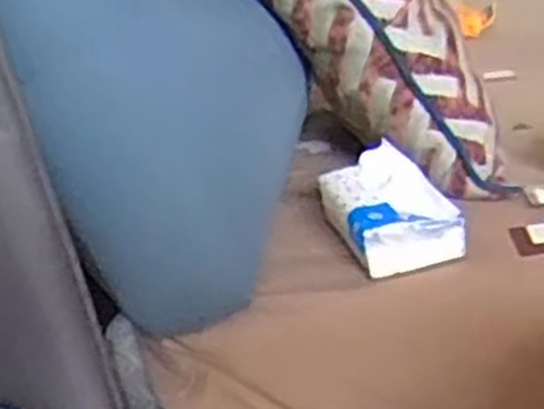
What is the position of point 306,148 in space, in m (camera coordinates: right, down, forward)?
(0.041, -0.066, 1.122)

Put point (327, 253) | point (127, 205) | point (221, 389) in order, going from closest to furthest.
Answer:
1. point (221, 389)
2. point (327, 253)
3. point (127, 205)

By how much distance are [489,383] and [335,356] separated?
5.14 inches

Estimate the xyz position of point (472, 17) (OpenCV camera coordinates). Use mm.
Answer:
(321, -298, 1516)

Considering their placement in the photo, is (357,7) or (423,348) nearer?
(423,348)

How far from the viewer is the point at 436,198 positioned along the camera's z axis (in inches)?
32.94

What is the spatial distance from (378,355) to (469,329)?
7.9 centimetres

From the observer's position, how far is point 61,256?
28.37 inches

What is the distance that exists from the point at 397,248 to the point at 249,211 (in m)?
0.228

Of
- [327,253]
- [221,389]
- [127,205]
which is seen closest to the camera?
[221,389]

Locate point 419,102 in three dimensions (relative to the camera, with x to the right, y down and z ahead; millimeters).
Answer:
(139, -96, 890)

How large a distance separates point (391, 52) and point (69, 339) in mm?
385

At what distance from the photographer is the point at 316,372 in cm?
76.6

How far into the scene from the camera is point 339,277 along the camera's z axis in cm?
80.8

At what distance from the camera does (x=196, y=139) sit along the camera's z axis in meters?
0.916

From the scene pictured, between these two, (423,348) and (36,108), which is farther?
(36,108)

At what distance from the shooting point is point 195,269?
982mm

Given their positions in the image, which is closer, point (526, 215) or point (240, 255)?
point (526, 215)

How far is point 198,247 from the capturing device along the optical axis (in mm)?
971

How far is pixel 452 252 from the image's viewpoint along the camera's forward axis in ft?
2.605

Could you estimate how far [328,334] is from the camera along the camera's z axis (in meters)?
0.779

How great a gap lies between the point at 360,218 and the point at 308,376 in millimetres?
139

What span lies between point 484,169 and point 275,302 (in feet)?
0.888
